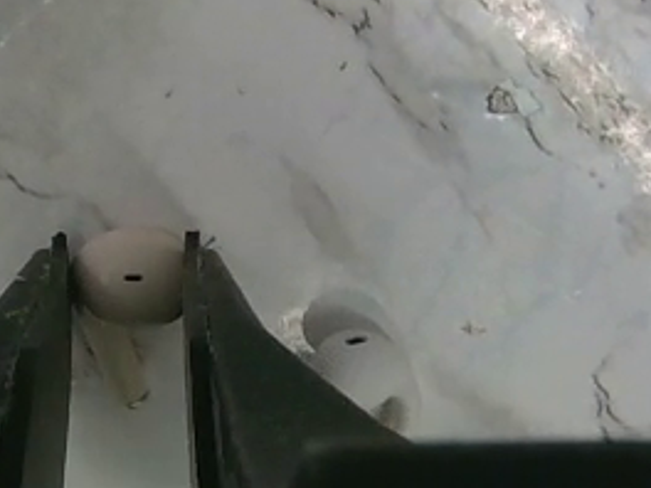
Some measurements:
The surface at x=161, y=131 and the surface at x=504, y=13 are 5 centimeters apart.
The surface at x=459, y=370 and the surface at x=368, y=333 sit about 2 centimeters from each other.
The surface at x=368, y=333 appears at a camera distance of 16 centimeters.
The camera sees the surface at x=336, y=156 at a depth of 15 centimeters.
The camera sees the surface at x=459, y=370 at a depth of 17 centimeters.
